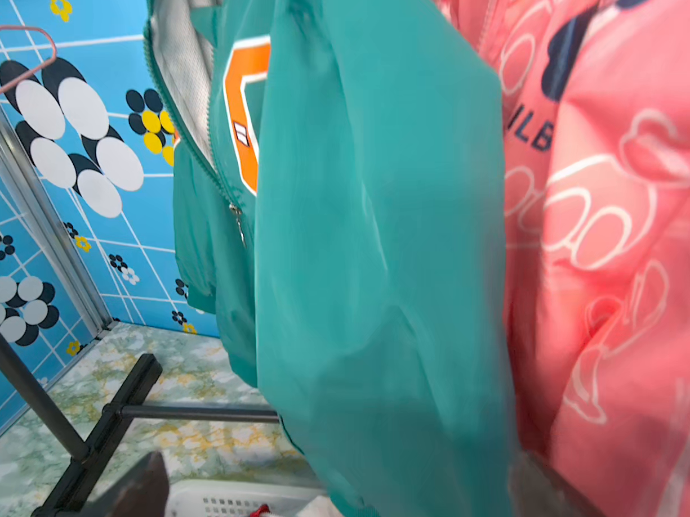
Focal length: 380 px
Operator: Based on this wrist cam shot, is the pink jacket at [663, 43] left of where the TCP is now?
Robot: No
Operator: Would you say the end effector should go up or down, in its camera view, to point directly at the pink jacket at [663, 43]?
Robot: Go up to aim at the pink jacket at [663, 43].
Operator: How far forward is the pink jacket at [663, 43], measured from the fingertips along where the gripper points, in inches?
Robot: Estimated 1.6 in.
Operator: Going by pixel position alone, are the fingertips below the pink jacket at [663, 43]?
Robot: Yes.
